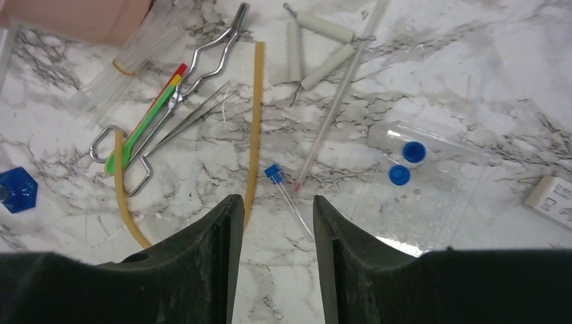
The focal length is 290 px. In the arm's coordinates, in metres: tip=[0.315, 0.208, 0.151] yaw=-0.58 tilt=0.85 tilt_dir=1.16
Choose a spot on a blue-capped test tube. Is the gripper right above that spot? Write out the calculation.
Blue-capped test tube: pixel (287, 196)
Going straight down, the gripper lands at: (309, 177)
Error right in the image ≈ -0.023 m
Error up in the image ≈ -0.018 m
Image right, in the arm's axes = (cos(yaw), sin(yaw)) = (cos(-0.58), sin(-0.58)) = (0.836, -0.548)
Image up, in the arm's axes = (-sin(yaw), cos(yaw)) = (0.548, 0.836)
Move = error right × image right + error up × image up = -0.023 × (0.836, -0.548) + (-0.018) × (0.548, 0.836) = (-0.029, -0.002) m
New position = tip + move = (0.315, 0.208) + (-0.029, -0.002) = (0.286, 0.206) m
Distance to move = √((-0.029)² + (-0.002)²) = 0.029 m
Lined up (within 0.02 m)? 0.029 ≥ 0.02, so no
